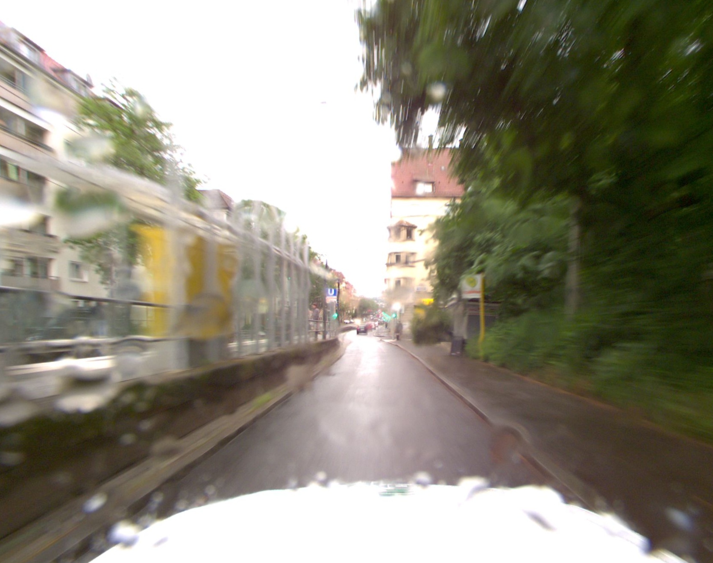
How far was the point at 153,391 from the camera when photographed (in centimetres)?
456

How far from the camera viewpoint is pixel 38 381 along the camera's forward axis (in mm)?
4014

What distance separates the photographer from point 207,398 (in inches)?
244

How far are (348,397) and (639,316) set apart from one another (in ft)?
18.3

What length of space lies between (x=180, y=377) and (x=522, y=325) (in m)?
10.7

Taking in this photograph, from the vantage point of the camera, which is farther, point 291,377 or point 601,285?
point 291,377

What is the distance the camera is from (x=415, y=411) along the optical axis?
7162 millimetres

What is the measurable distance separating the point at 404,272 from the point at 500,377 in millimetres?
40359

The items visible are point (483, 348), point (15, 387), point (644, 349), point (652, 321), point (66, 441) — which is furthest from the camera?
point (483, 348)

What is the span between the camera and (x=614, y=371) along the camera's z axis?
7.28m

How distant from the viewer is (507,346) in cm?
1223

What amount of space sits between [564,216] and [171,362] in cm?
835

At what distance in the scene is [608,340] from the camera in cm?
867

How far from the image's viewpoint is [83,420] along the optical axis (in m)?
3.46

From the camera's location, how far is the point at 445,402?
7.83 meters

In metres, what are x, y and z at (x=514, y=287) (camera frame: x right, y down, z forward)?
(7.03, 0.27, 18.08)

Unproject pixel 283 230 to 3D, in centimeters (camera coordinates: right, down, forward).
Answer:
(-199, -136, 1175)

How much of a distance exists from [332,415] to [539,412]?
11.2 ft

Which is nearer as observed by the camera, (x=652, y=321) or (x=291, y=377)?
(x=652, y=321)

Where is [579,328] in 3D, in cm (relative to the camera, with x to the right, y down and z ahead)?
(510, 106, 919)

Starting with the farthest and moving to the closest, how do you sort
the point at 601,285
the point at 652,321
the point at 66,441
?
the point at 601,285
the point at 652,321
the point at 66,441

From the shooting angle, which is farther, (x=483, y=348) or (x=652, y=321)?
(x=483, y=348)

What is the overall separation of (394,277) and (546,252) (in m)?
35.2
